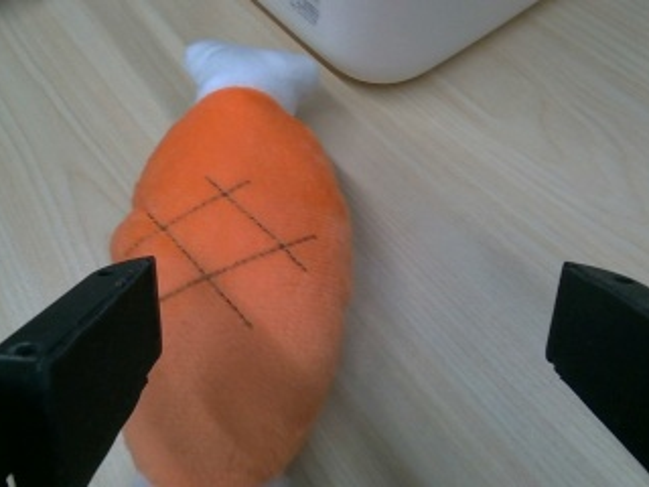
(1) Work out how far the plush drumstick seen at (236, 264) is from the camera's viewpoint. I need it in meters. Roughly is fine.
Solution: about 0.12 m
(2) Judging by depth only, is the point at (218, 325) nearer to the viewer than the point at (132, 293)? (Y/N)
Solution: N
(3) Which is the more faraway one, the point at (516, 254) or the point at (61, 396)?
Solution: the point at (516, 254)
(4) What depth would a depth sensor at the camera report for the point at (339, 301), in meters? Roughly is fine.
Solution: about 0.13 m
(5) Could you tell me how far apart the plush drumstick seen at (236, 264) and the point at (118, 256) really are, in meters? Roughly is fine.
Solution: about 0.04 m
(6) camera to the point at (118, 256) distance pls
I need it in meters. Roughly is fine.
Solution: about 0.13 m
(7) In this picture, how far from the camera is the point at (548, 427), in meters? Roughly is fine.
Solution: about 0.14 m
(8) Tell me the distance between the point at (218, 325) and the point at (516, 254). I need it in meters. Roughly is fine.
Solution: about 0.11 m
